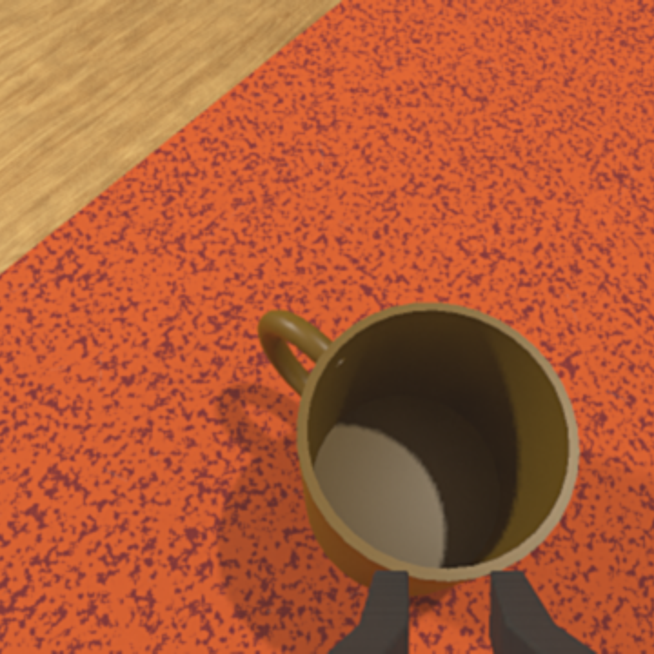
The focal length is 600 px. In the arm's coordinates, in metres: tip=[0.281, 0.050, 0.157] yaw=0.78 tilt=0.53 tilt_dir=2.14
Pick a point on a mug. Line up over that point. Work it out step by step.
Mug: at (426, 440)
Spot straight below the gripper: (396, 615)
Error right in the image ~ 0.013 m
Error up in the image ~ 0.070 m
Image right, in the arm's axes = (cos(yaw), sin(yaw)) = (cos(0.78), sin(0.78)) = (0.711, 0.703)
Image up, in the arm's axes = (-sin(yaw), cos(yaw)) = (-0.703, 0.711)
Move = error right * image right + error up * image up = 0.013 * (0.711, 0.703) + 0.070 * (-0.703, 0.711) = (-0.040, 0.059) m
New position = tip + move = (0.281, 0.050) + (-0.040, 0.059) = (0.241, 0.109) m
Length of the move = sqrt((-0.040)**2 + 0.059**2) = 0.071 m
Already lined up (within 0.02 m)? 0.071 >= 0.02, so no
